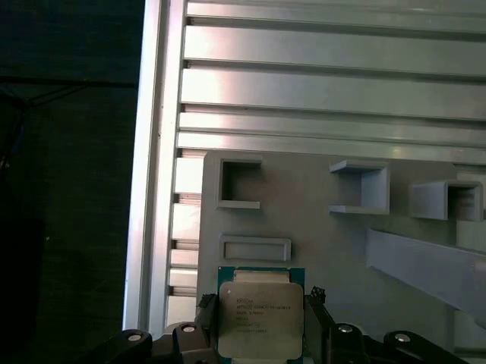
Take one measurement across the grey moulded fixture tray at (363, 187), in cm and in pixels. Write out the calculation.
True size ≈ 3.9 cm
Edges: (359, 213), (360, 160)
Size in pixels = √((360 - 359)² + (213 - 160)²) = 53 px
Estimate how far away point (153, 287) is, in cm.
25.8
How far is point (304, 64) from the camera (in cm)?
26.6
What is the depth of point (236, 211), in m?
0.255
